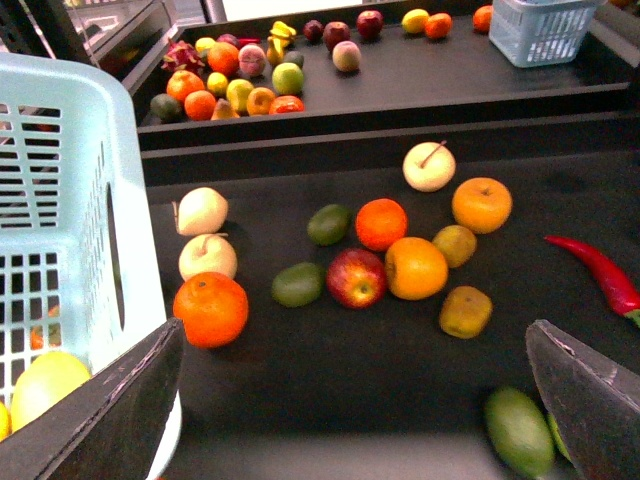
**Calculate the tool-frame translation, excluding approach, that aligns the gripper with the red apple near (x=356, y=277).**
0.039 m right and 0.235 m down

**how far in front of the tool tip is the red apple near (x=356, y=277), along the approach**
0.364 m

